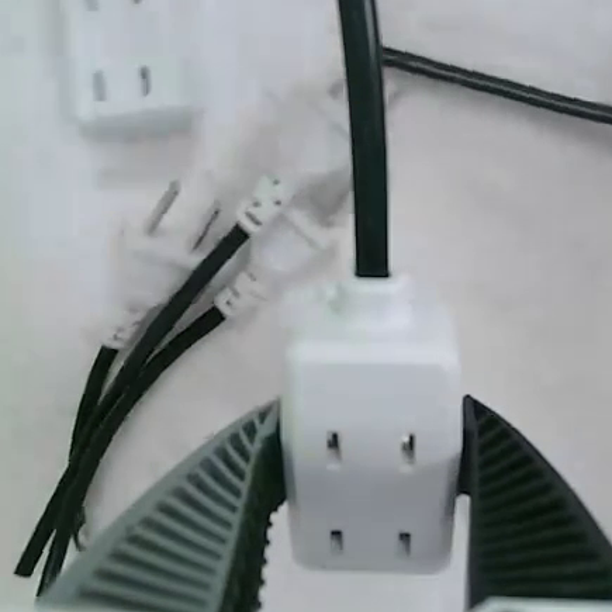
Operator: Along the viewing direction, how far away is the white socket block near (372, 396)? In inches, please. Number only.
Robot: 4.2
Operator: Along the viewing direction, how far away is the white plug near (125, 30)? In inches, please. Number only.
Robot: 7.1
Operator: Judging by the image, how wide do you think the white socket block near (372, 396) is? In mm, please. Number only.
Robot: 31
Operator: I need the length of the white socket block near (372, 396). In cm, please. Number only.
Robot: 5.4
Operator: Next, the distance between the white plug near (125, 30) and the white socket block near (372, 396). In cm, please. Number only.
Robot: 13.5
